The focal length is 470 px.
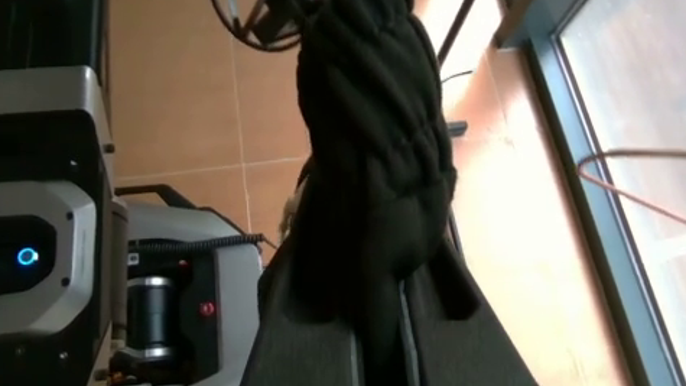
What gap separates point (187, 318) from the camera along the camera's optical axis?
95.7 centimetres

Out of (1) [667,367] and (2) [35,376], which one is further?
(1) [667,367]

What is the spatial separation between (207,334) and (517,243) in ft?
2.94

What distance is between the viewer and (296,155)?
136.1 centimetres

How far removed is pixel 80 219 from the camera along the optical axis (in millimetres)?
421

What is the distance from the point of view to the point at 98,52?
1.537 ft

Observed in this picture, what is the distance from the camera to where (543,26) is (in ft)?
4.83

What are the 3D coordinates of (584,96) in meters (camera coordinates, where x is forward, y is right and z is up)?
(1.471, 0.747, 0.300)

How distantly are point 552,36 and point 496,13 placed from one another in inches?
7.91

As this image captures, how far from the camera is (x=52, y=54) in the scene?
1.479ft

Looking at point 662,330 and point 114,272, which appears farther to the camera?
point 662,330

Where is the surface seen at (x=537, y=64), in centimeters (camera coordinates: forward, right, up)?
(148.8, 61.2, 40.4)

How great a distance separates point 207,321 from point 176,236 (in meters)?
0.20

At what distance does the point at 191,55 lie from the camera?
1.43m

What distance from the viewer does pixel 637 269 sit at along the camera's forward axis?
134.8 centimetres

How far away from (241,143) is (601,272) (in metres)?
1.10

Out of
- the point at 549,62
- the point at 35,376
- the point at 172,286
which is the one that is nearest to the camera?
the point at 35,376

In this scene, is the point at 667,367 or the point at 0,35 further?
the point at 667,367

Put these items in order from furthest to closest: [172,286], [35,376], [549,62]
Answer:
1. [549,62]
2. [172,286]
3. [35,376]

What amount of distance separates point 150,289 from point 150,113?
1.946 feet

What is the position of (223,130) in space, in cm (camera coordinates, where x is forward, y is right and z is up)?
(136.0, -35.3, 18.2)

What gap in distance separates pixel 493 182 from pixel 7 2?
1248 mm

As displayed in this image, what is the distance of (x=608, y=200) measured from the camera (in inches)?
55.13
